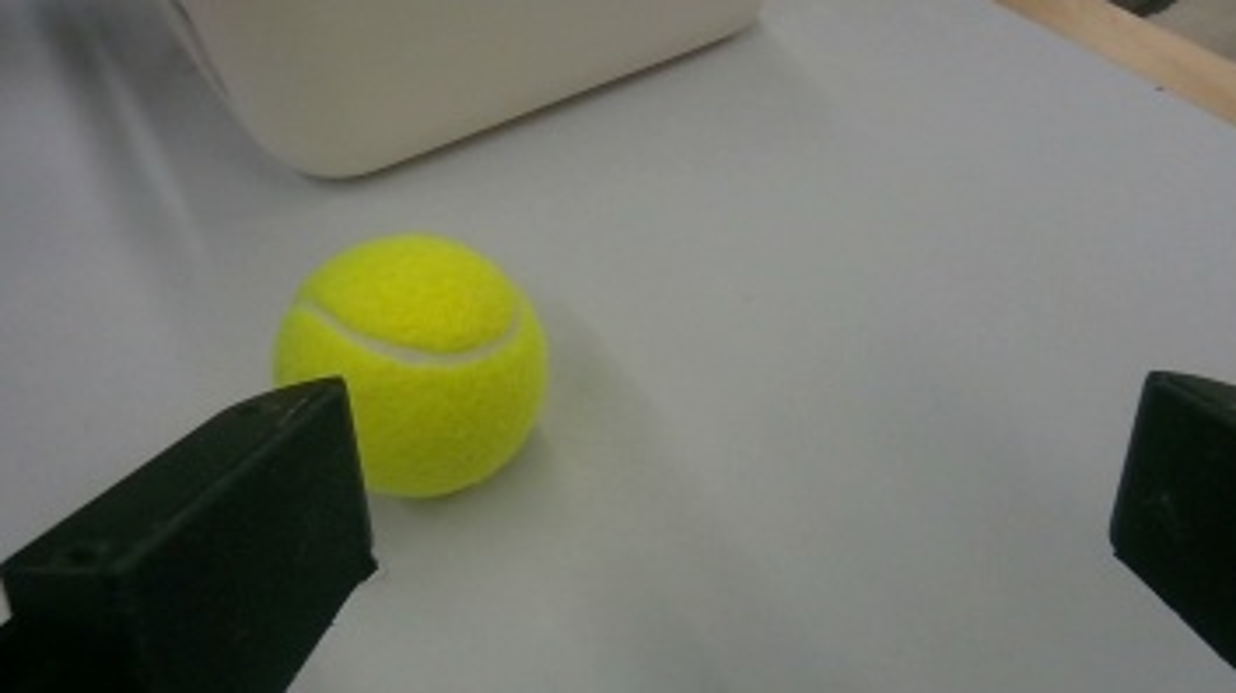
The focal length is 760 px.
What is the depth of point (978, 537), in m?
0.212
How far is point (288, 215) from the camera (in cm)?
28.5
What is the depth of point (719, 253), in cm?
27.9
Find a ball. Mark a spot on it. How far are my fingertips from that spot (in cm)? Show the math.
Where the fingertips would meet: pixel (745, 460), depth ≈ 11.2 cm
Ball: pixel (411, 320), depth ≈ 17.1 cm
Ahead = object depth - fingertip depth = 17.1 - 11.2 = 5.9 cm
Right of the fingertips ≈ -7.0 cm
Down from the fingertips ≈ -2.8 cm
Straight-line distance = sqrt(ahead^2 + right^2 + down^2) = sqrt(5.9^2 + (-7.0)^2 + (-2.8)^2) = 9.6 cm
